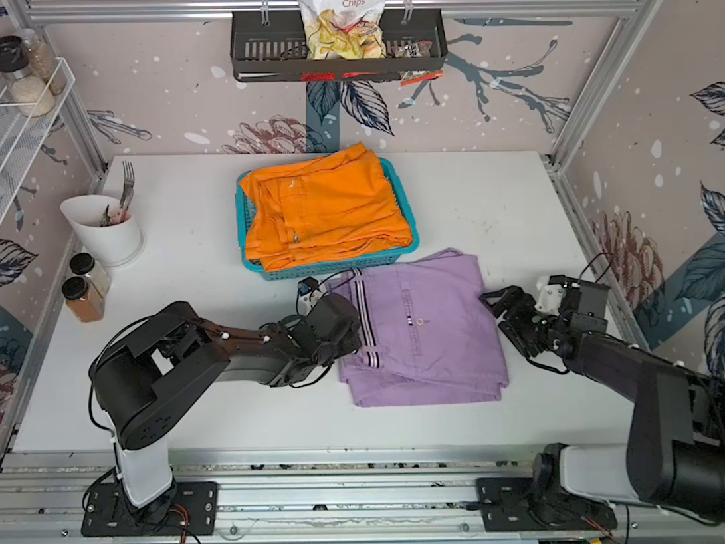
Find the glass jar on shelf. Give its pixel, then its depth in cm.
(42, 60), 86.6 cm
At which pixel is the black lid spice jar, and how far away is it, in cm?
(9, 53), 79.5 cm
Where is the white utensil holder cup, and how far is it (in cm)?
(119, 244), 99.0 cm
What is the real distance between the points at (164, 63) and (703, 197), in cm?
106.9
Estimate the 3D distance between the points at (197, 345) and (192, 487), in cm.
38.4
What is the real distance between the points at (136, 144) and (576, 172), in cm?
112.9
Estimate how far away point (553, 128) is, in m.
1.236
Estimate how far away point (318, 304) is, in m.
0.730
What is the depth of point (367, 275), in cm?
99.0
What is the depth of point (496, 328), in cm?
92.9
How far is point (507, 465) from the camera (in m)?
0.812
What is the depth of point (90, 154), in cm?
121.9
